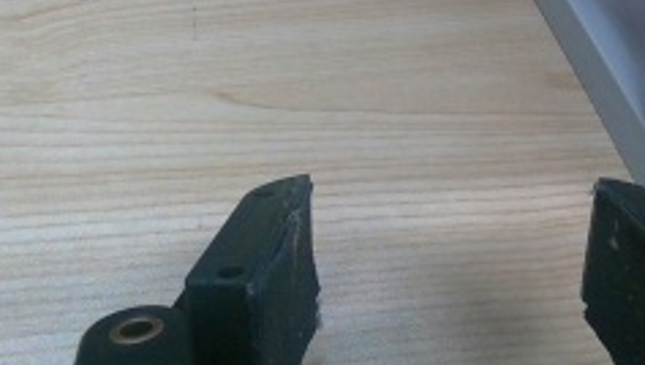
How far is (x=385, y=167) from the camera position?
0.466 ft

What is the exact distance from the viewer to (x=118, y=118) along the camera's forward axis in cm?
15.2

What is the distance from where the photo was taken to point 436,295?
12.1 cm

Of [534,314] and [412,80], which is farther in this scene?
[412,80]

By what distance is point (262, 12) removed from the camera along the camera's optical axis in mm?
178

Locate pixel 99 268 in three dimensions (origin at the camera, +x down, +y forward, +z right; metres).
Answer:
(0.018, 0.126, -0.045)

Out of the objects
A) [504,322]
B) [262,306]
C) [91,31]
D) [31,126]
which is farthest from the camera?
[91,31]

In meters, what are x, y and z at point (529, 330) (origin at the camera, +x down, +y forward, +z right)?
(0.030, 0.115, 0.042)

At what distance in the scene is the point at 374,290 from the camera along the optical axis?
122 millimetres

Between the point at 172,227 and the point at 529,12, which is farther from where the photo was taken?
the point at 529,12

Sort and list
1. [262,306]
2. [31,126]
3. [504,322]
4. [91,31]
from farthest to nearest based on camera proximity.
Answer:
[91,31]
[31,126]
[504,322]
[262,306]

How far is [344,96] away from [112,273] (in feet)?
0.233

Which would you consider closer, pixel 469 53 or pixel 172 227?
pixel 172 227

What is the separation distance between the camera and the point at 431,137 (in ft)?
0.485

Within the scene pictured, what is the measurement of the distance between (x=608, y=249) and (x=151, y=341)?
68 mm

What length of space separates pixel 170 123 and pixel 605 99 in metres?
0.112

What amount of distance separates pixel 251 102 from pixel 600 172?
0.090 metres

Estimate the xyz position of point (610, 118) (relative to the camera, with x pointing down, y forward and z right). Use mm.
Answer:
(-17, 147, 76)

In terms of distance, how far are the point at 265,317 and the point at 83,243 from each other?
7.1 centimetres

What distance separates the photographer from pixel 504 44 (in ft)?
0.560

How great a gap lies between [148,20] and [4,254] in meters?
0.078

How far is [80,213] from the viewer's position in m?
0.134

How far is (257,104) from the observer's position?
0.155 meters
